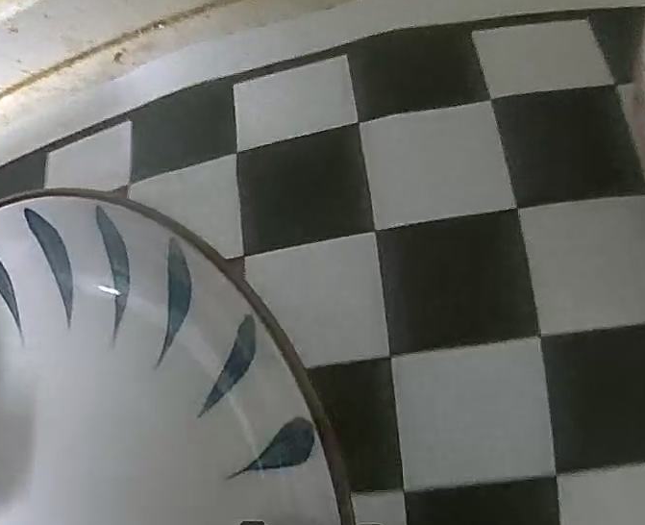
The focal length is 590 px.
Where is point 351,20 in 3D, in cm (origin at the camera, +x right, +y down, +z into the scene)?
(1.1, -9.3, 21.2)

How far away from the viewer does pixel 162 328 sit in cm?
14.3

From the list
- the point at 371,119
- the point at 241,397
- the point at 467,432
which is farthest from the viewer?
the point at 371,119

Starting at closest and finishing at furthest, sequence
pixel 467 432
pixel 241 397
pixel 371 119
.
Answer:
1. pixel 241 397
2. pixel 467 432
3. pixel 371 119

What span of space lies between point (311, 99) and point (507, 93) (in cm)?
6.8

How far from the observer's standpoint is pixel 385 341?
177 mm

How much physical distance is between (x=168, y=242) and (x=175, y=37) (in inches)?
5.48

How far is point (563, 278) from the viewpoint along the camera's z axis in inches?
6.55

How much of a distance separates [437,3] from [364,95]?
4.9cm

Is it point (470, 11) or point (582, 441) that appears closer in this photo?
point (582, 441)

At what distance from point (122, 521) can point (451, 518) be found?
9.6 centimetres

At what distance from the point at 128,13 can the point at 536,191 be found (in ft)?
0.601

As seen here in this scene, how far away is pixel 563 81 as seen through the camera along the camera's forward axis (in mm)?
183

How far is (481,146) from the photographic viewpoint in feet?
0.607

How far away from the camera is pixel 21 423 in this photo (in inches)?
6.31

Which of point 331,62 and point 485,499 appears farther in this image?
point 331,62

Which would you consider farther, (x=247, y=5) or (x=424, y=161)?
(x=247, y=5)

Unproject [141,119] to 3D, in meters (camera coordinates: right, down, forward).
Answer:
(-0.072, -0.060, 0.227)

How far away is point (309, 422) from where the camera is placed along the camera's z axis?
0.391ft

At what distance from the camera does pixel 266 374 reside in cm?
12.8

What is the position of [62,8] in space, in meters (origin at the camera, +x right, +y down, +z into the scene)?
(-0.112, -0.119, 0.228)

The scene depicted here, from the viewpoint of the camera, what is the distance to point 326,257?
18.9 cm

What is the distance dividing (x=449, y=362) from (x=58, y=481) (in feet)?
0.404
